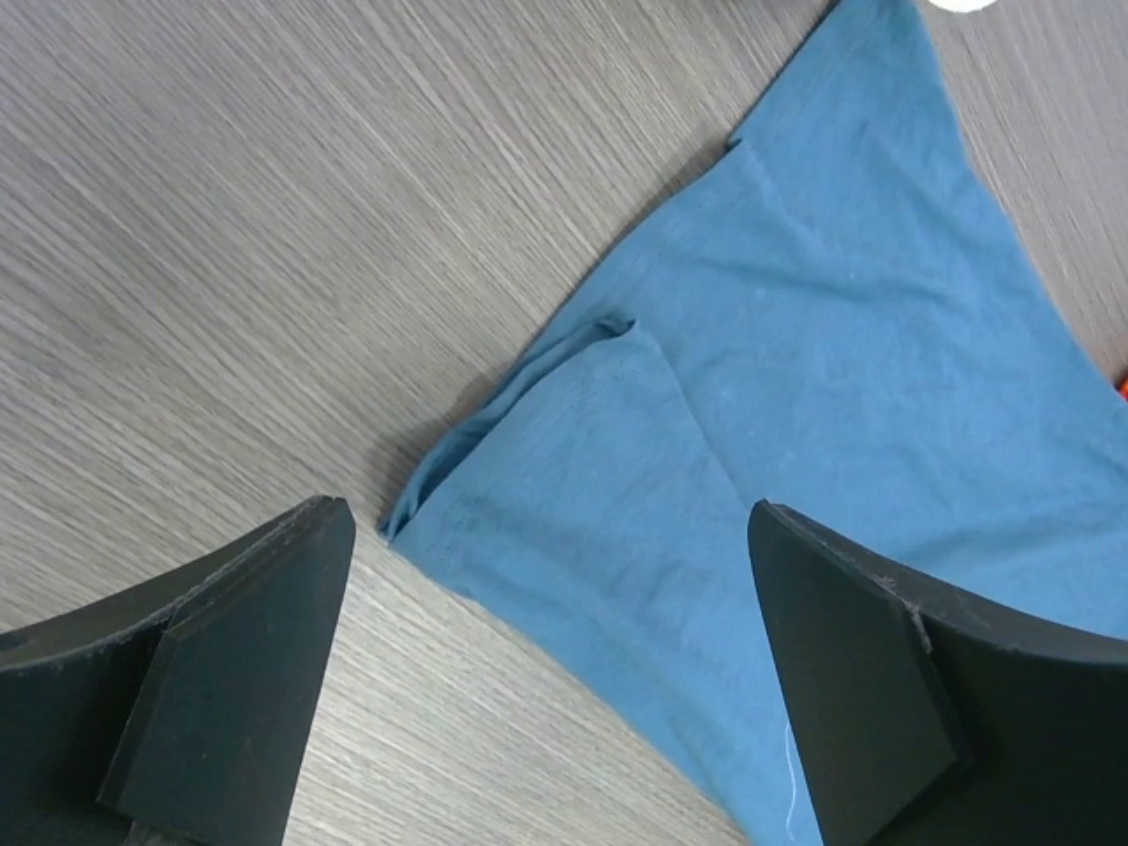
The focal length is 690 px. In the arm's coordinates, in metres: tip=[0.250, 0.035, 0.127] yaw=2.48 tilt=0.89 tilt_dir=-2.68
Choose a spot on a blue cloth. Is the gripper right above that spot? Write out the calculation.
Blue cloth: at (829, 335)
Spot straight below the gripper: (403, 450)
Error right in the picture ≈ 0.211 m
Error up in the picture ≈ 0.044 m
Picture right, in the arm's axes = (cos(yaw), sin(yaw)) = (cos(2.48), sin(2.48)) = (-0.789, 0.614)
Picture up, in the arm's axes = (-sin(yaw), cos(yaw)) = (-0.614, -0.789)
Move = error right · picture right + error up · picture up = 0.211 · (-0.789, 0.614) + 0.044 · (-0.614, -0.789) = (-0.193, 0.095) m
New position = tip + move = (0.250, 0.035) + (-0.193, 0.095) = (0.057, 0.130) m
Distance to move = √((-0.193)² + 0.095²) = 0.215 m
Lined up (within 0.02 m)? 0.215 ≥ 0.02, so no
